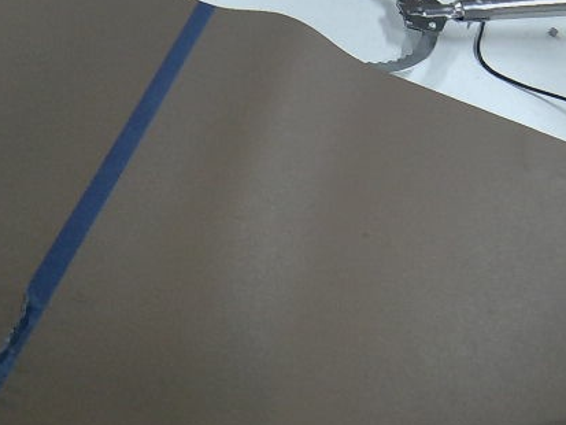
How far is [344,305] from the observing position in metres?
0.282

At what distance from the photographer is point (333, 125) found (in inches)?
13.42

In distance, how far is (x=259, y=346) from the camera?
263 mm

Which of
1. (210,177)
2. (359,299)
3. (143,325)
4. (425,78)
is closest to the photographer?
(143,325)

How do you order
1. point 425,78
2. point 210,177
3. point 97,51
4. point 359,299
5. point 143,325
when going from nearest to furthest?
point 143,325
point 359,299
point 210,177
point 97,51
point 425,78

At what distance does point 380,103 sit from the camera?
1.175ft

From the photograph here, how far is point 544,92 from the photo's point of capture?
57.0 centimetres

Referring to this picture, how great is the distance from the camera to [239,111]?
1.089ft

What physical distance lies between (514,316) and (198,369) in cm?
15.2

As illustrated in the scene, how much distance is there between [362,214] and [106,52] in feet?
0.502

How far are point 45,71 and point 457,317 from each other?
0.748ft

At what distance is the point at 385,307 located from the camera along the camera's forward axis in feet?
0.936

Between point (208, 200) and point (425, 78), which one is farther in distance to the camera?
point (425, 78)

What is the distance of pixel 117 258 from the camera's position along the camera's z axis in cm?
27.2

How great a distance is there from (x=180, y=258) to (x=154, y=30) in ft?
0.456

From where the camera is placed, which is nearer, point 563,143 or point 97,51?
point 97,51

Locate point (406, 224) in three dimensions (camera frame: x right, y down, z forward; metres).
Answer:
(0.062, 0.006, 0.314)

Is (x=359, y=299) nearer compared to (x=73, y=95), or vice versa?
(x=359, y=299)

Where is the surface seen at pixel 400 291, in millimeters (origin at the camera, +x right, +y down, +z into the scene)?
(55, 37, 292)

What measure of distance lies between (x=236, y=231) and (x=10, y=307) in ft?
0.315

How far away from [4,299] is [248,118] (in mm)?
144

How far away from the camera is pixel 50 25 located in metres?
0.337

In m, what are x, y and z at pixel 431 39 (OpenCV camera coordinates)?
(0.126, -0.148, 0.541)
